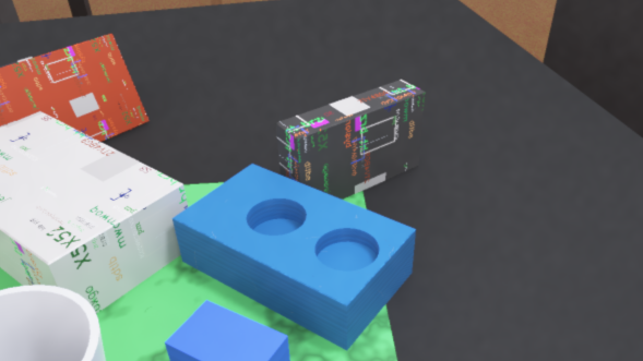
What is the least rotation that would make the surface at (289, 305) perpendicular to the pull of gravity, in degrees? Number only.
90
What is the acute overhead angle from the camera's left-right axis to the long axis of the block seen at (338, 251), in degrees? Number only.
36
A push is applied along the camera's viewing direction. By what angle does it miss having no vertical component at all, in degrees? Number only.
35
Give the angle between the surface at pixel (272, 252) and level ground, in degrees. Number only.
0
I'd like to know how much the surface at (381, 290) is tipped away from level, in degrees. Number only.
90
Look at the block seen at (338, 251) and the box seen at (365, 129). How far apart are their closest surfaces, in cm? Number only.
0.5
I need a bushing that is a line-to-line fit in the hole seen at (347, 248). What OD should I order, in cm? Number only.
3.5
